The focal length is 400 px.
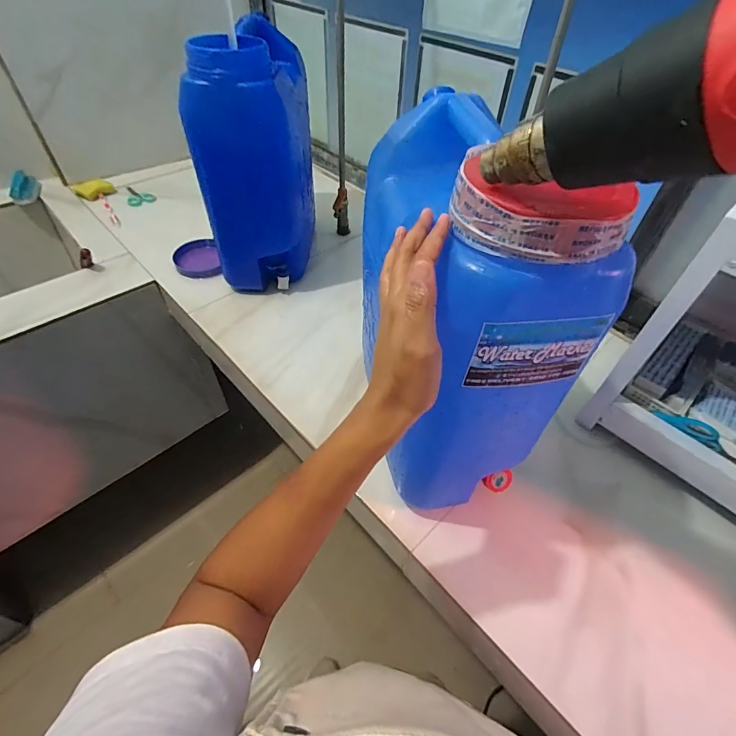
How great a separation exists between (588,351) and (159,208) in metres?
1.072

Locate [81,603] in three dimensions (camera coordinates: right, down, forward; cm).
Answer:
(-83.1, 68.1, 122.0)

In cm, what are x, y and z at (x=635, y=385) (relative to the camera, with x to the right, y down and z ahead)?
(39.1, 2.4, 57.9)

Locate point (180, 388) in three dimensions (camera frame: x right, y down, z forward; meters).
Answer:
(-0.492, 0.051, 1.078)

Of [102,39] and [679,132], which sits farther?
[102,39]

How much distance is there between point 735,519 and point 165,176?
142.1 cm

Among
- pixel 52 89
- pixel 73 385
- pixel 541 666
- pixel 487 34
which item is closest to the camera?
pixel 541 666

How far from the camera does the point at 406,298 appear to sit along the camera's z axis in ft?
0.824

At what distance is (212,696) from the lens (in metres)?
0.230

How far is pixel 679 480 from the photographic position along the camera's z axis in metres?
0.563

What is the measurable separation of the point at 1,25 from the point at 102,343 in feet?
2.490

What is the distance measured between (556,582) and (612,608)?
2.56 inches

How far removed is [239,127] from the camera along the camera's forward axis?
597 millimetres

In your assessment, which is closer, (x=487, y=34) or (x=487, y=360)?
(x=487, y=360)

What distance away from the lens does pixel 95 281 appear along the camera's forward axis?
0.842 metres

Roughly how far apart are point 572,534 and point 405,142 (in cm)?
52.4

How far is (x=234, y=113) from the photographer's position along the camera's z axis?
0.584 m

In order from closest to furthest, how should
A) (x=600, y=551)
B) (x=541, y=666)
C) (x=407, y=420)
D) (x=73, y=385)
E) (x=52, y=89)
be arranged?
(x=407, y=420) < (x=541, y=666) < (x=600, y=551) < (x=73, y=385) < (x=52, y=89)

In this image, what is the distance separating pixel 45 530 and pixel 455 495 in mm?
1062

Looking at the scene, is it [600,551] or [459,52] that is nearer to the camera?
[600,551]

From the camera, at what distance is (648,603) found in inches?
18.88

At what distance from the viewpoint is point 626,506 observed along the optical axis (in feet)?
1.841

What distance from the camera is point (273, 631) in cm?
68.9
